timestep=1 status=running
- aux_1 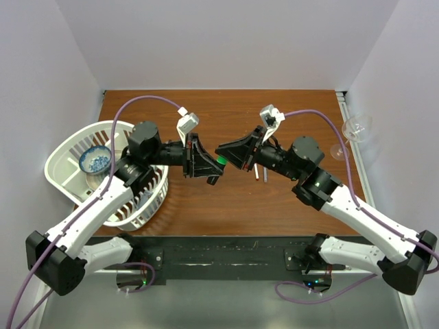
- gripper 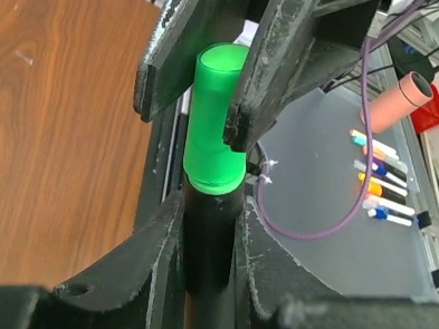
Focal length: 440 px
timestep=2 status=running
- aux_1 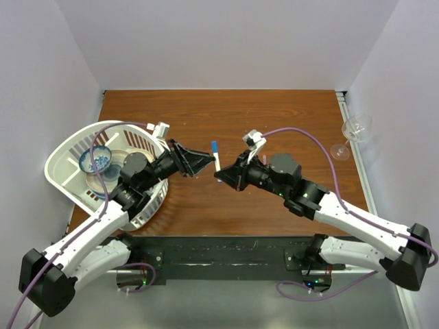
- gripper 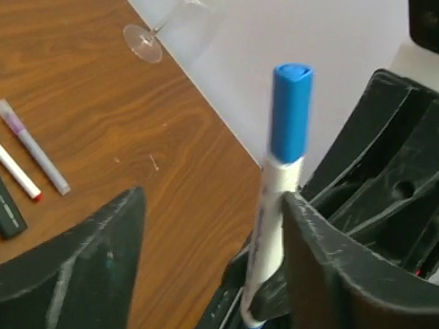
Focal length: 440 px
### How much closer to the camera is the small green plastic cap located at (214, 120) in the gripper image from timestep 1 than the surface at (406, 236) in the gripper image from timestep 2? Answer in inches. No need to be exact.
4

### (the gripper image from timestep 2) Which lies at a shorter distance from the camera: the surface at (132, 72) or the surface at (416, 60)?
surface at (416, 60)

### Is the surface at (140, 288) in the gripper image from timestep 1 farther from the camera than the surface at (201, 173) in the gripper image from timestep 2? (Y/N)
N

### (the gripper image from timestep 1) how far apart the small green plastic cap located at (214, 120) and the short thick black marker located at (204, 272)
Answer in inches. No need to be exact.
2

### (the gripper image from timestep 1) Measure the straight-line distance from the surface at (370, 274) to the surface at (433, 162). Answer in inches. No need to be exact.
93

